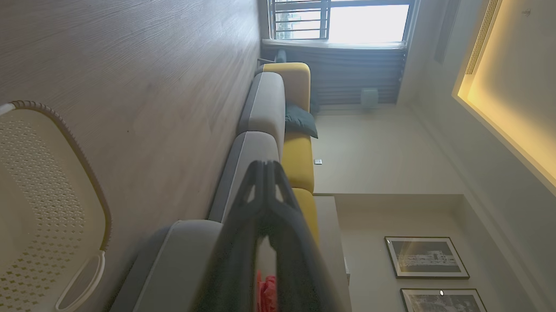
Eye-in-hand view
Please identify which of pixel (392, 33) and pixel (322, 167) is nearest the camera. Pixel (322, 167).
Please identify which of pixel (384, 300) and pixel (347, 34) is nearest the camera. Pixel (384, 300).
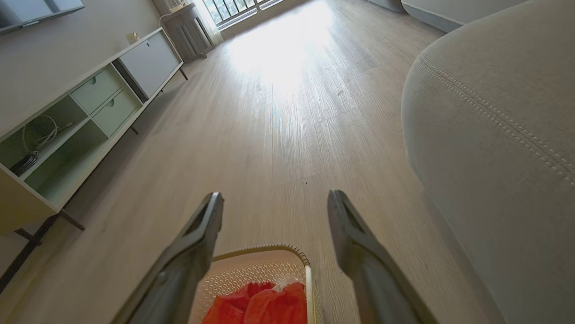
Please identify which of pixel (229, 86) and pixel (478, 79) is nearest the camera. Pixel (478, 79).
Please identify which of pixel (130, 278) and pixel (89, 52) is nearest the camera. Pixel (130, 278).
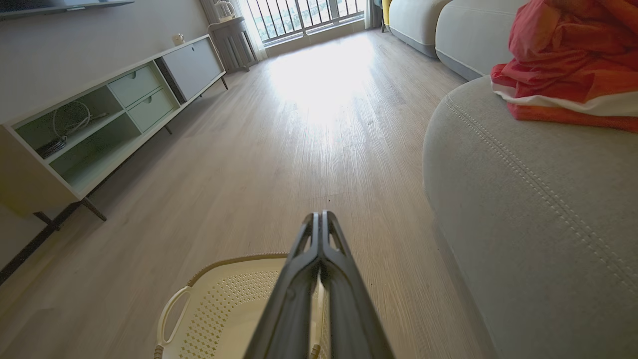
Please identify which of pixel (192, 27) and pixel (377, 217) is nearest the camera. Pixel (377, 217).
Please identify which of pixel (100, 335) and pixel (181, 203) is nearest the camera. Pixel (100, 335).
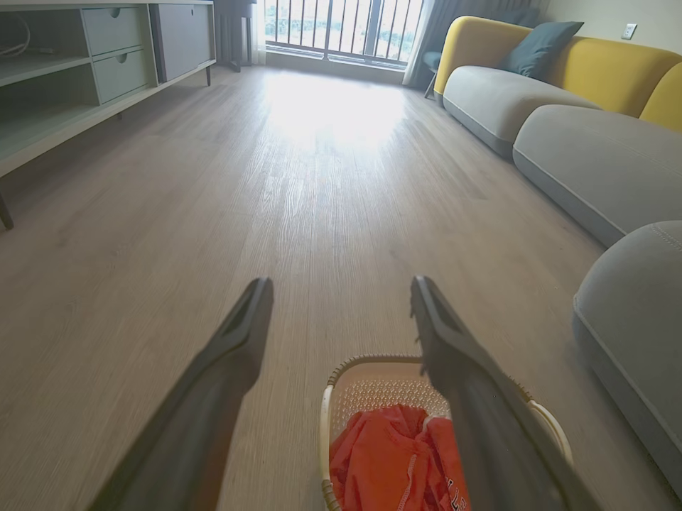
Please identify which of pixel (33, 205) and pixel (561, 42) is nearest the camera. Pixel (33, 205).
Please identify which of pixel (610, 414) and pixel (642, 18) is nearest the camera. Pixel (610, 414).
